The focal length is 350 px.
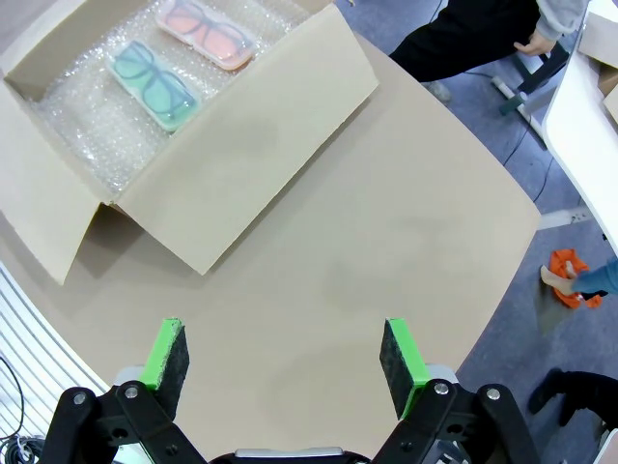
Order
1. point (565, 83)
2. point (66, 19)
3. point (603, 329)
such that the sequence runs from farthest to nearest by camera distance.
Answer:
point (603, 329), point (565, 83), point (66, 19)

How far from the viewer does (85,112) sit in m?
0.377

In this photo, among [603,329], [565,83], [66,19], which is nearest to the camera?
[66,19]

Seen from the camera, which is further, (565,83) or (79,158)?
(565,83)

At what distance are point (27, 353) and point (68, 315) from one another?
0.180 metres

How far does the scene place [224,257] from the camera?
1.320ft

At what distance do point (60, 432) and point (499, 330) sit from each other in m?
1.703

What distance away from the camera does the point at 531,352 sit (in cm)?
145.5

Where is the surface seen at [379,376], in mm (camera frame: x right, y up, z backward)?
(89, -177, -421)

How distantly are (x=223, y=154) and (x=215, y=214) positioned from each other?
0.208ft

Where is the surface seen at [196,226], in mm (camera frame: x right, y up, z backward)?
(-118, 13, -350)

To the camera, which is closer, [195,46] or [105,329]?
[105,329]

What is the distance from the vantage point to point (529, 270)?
1.505 metres

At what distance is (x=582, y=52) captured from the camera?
25.26 inches

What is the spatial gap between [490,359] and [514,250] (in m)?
1.180

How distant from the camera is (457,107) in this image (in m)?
1.574

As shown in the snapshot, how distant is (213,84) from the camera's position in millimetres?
415

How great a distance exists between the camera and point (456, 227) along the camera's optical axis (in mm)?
466

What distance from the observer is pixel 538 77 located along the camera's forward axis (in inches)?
60.20

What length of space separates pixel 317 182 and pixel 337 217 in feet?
0.165

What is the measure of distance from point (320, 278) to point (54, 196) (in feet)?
1.036

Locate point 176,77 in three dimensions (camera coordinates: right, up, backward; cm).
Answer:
(-16.6, 20.0, -38.2)

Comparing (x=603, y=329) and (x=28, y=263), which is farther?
(x=603, y=329)
